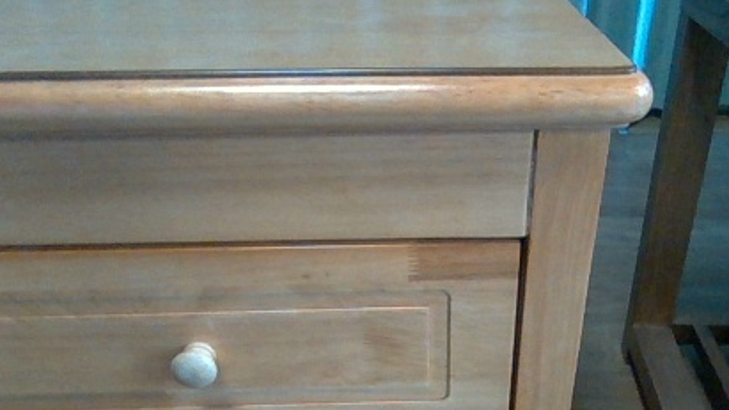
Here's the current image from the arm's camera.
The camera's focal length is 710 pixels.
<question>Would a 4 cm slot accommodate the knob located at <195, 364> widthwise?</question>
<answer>Yes.</answer>
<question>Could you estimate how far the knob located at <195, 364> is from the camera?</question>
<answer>Approximately 39.4 cm.</answer>
